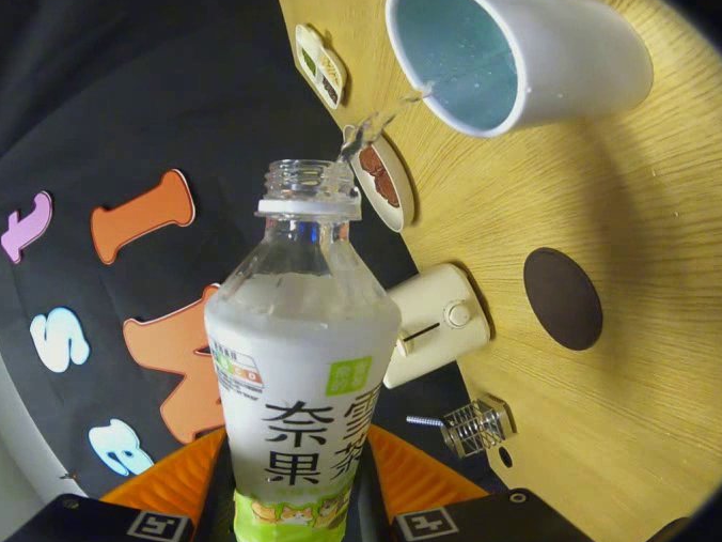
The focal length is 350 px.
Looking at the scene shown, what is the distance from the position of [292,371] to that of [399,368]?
1.186ft

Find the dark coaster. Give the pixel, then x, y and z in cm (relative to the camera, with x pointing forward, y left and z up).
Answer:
(563,297), at (27.5, -18.3, -2.4)

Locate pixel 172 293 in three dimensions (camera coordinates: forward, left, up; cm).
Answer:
(69.4, 41.4, -5.5)

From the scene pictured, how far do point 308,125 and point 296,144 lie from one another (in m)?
0.061

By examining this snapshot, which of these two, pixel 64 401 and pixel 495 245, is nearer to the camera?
pixel 495 245

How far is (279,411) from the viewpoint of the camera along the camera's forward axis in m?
0.086

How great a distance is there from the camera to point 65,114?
724 mm

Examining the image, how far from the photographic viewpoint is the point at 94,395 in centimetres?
70.0

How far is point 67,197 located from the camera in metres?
0.713

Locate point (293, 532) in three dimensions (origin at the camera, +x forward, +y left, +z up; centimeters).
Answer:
(10.4, 2.1, -12.4)

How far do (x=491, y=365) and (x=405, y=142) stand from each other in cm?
37.6

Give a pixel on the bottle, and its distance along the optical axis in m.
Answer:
(298,367), 0.081 m

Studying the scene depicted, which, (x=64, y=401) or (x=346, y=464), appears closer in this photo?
(x=346, y=464)

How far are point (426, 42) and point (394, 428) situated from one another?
773mm

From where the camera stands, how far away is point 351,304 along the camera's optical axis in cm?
9.0

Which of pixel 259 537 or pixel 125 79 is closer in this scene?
pixel 259 537

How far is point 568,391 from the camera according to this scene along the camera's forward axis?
30.6cm

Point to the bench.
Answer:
(693,239)

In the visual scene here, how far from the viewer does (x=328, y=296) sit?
89 millimetres

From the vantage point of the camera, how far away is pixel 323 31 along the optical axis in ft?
1.357

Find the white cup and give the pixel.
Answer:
(521, 47)
